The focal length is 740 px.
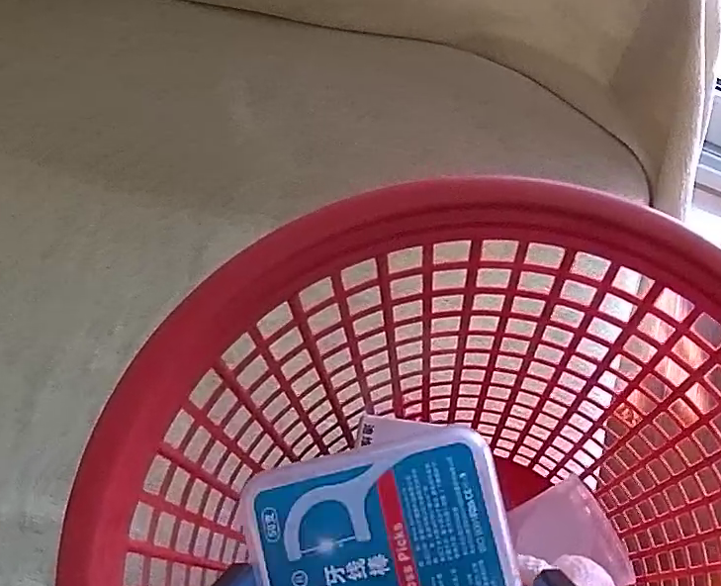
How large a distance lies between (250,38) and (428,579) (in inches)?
16.84

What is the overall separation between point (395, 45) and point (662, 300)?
1.111 ft

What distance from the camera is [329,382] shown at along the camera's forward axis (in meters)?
0.230

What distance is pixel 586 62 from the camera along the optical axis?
46.2 cm

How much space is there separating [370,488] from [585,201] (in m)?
0.097

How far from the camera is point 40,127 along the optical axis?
17.11 inches

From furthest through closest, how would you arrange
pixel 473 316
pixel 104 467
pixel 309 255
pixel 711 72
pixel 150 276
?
pixel 711 72, pixel 150 276, pixel 473 316, pixel 309 255, pixel 104 467

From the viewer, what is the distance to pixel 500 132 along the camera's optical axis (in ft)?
1.481

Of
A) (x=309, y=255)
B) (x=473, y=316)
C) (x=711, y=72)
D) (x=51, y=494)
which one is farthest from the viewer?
(x=711, y=72)

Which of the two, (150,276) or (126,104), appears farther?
(126,104)

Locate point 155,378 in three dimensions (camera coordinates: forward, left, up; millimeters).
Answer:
(169, 49, -19)

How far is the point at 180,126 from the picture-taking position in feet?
1.429

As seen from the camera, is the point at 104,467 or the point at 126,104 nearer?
the point at 104,467

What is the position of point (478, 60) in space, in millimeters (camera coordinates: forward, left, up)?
(483, -78, 160)

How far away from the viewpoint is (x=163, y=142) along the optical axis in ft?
1.408

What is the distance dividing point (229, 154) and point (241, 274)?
260mm

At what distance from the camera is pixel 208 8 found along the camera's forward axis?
493mm

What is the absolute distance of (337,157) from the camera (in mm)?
428

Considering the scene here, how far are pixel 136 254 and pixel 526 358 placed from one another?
0.237 m

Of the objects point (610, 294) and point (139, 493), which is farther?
point (610, 294)

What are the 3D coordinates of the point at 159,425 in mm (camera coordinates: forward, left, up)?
(168, 48, -30)

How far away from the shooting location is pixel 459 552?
12.7 cm

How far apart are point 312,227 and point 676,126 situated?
1.119ft
